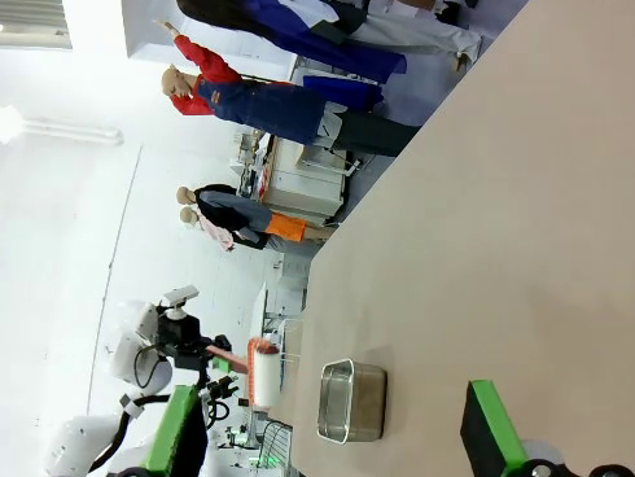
**farther from camera: pixel x=633, y=21 than pixel x=252, y=280? Answer yes or no.**
No

**From where this photo was taken, how far away is pixel x=476, y=136 (centimeters)?**
Approximately 53.6cm

**Is pixel x=634, y=160 at a shallower depth than pixel x=20, y=30? Answer yes or no.**
Yes

